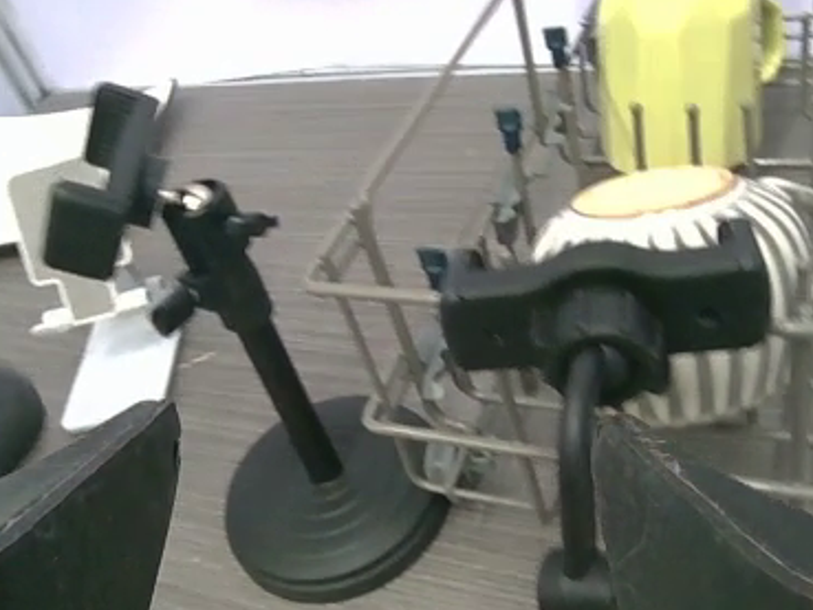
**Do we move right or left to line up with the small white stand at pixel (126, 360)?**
Left

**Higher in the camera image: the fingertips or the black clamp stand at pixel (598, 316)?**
The black clamp stand at pixel (598, 316)

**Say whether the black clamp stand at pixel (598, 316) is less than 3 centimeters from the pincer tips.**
Nope

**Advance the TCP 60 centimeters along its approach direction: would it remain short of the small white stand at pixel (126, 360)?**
Nope

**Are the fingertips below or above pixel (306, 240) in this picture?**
Below

